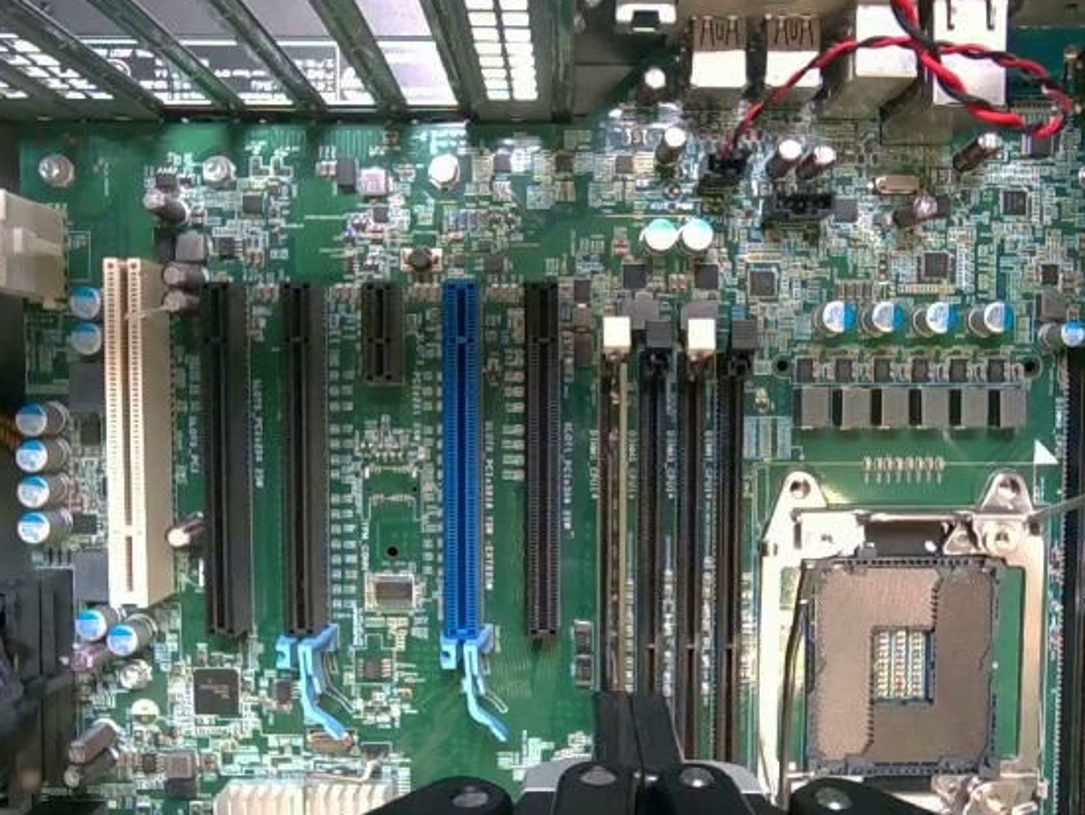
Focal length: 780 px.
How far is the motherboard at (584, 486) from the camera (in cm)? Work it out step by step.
Real size ≈ 27.1 cm
Edge pixels: (39, 509), (1062, 467)
Size in the image = √((1062 − 39)² + (509 − 467)²) = 1024 px
Distance = focal length × real size / size in the image = 780 × 27.1 / 1024 = 20.6 cm
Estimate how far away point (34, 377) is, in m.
0.202
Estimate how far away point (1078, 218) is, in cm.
20.5
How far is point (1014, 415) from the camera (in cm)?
20.1
